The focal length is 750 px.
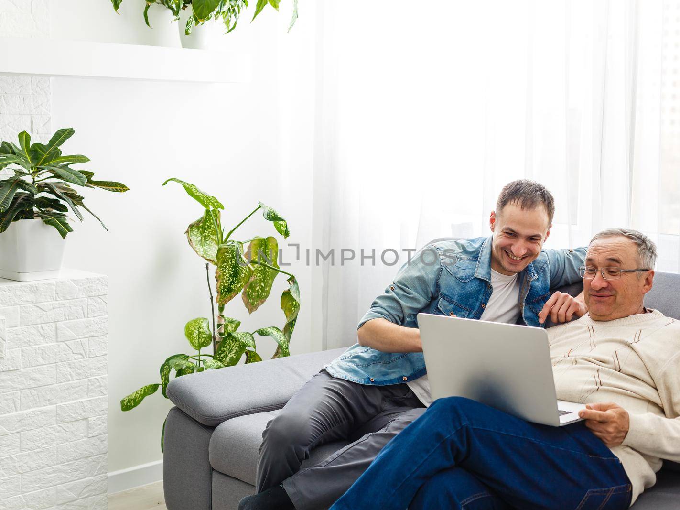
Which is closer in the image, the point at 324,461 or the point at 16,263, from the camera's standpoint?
the point at 324,461

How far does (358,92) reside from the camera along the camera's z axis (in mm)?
3267

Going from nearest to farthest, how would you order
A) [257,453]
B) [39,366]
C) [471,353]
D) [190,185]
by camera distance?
[471,353]
[257,453]
[39,366]
[190,185]

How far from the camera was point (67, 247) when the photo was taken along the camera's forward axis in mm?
2866

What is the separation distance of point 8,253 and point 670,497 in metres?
2.08

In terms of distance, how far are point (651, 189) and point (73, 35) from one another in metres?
2.12

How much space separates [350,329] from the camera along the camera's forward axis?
133 inches

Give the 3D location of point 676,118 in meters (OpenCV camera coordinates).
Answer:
(1.00, -0.41, 2.23)

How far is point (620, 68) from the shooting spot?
7.65 ft

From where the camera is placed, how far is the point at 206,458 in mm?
2366

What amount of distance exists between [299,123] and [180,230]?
80 cm

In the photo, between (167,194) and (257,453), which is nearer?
(257,453)

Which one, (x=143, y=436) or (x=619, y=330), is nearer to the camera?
(x=619, y=330)

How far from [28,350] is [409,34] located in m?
1.85

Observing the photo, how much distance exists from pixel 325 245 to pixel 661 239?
162 centimetres

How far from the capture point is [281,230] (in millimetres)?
3181

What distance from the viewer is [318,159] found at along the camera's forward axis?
11.6 feet

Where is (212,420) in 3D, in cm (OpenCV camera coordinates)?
(-39, 51, 232)

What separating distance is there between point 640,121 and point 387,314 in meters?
0.98

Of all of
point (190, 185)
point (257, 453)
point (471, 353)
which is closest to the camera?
point (471, 353)

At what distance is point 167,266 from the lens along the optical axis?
316 cm

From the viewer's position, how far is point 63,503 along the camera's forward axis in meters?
2.64

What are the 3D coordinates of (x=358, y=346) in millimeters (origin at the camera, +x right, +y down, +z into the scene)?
(58, 290, 2381)
